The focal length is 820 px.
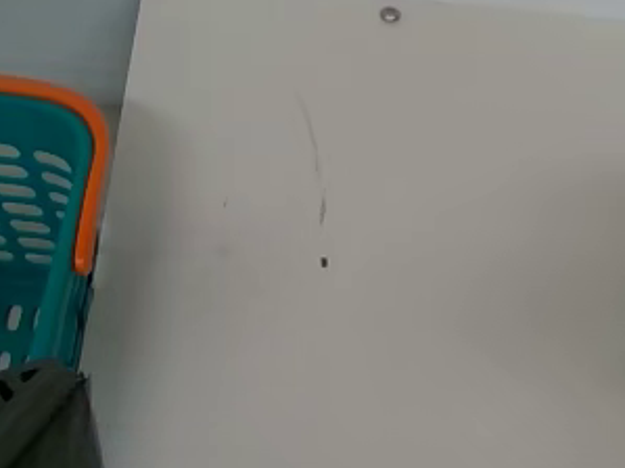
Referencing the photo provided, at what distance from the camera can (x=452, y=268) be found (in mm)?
488

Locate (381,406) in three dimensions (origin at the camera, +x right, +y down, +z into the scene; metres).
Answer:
(0.038, 0.094, 0.440)

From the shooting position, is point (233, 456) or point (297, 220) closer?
point (233, 456)

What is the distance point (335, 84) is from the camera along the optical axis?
0.56 meters

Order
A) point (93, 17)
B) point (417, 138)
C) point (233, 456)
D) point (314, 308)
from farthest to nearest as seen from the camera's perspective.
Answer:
point (93, 17)
point (417, 138)
point (314, 308)
point (233, 456)

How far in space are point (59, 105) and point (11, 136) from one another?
0.178 feet

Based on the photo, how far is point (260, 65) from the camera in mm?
568

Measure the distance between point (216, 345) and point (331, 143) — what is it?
15.6 cm

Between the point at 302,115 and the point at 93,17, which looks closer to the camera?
the point at 302,115

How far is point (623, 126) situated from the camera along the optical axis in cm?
55.1

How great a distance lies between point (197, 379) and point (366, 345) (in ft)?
0.31

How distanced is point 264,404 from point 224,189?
0.462ft

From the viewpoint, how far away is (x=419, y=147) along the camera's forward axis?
0.54 meters

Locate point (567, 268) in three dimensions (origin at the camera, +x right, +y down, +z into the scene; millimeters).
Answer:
(158, 21, 489)

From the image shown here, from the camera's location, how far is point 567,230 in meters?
0.50

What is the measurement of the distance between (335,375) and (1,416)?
0.36m

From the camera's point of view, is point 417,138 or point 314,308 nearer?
point 314,308

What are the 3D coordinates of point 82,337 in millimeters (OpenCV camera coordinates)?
(-121, 56, 458)

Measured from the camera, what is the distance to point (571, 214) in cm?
51.2

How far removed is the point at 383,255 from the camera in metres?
0.49

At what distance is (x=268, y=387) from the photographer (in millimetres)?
446

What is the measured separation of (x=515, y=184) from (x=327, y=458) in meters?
0.22

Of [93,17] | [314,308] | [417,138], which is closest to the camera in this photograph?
[314,308]
